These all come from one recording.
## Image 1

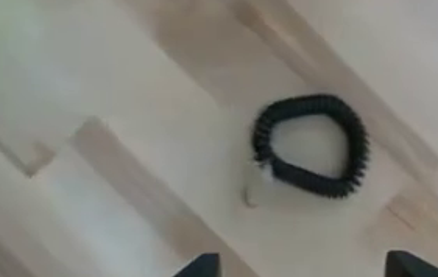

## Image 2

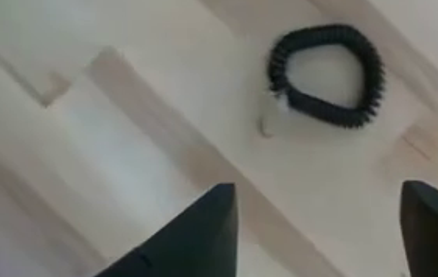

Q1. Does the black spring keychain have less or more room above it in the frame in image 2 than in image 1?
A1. Less.

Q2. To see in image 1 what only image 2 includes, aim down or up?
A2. Down.

